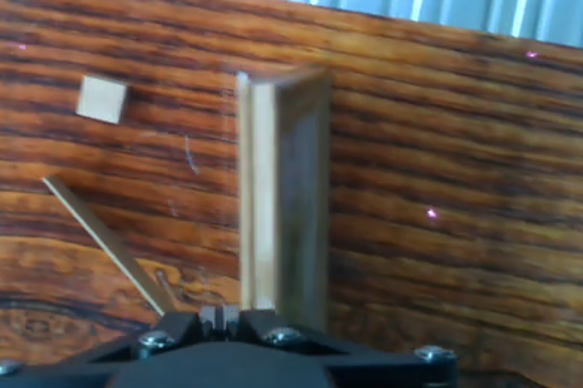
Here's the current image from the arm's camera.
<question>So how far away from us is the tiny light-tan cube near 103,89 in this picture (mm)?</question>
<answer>491 mm</answer>
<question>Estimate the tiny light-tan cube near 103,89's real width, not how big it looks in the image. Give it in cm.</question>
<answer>3.1 cm</answer>
